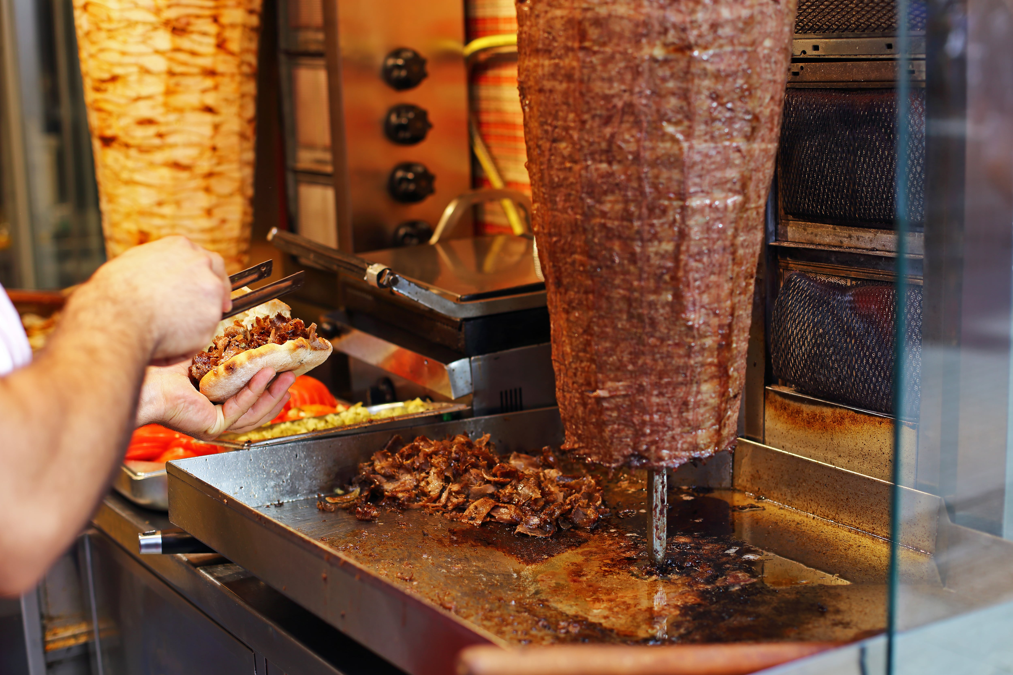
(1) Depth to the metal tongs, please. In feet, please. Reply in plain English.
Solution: The image puts the metal tongs at a depth of 4.9 feet.
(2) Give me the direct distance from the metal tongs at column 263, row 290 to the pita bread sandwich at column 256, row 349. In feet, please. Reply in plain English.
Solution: The real-world distance between the metal tongs at column 263, row 290 and the pita bread sandwich at column 256, row 349 is approximately 0.4 feet.
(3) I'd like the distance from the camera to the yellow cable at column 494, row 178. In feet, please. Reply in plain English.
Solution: Relative to the camera, the yellow cable at column 494, row 178 sits at a depth of 8.2 feet.
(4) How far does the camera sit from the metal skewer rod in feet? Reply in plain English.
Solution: In camera coordinates, the metal skewer rod has a depth of 4.9 feet.
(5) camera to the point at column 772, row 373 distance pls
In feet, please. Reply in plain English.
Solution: The camera sees the point at column 772, row 373 at a depth of 5.5 feet.
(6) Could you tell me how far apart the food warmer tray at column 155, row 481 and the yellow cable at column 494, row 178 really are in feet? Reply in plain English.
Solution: The direct distance between the food warmer tray at column 155, row 481 and the yellow cable at column 494, row 178 works out to 2.7 feet.
